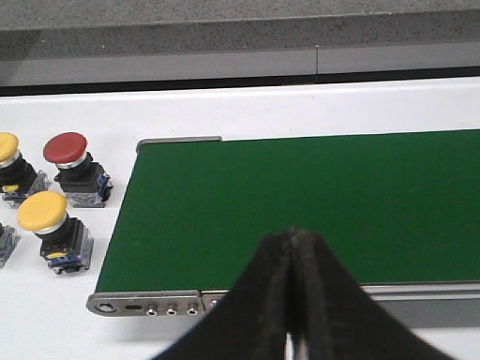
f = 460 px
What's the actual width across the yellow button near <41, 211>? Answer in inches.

1.4

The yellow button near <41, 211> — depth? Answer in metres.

0.369

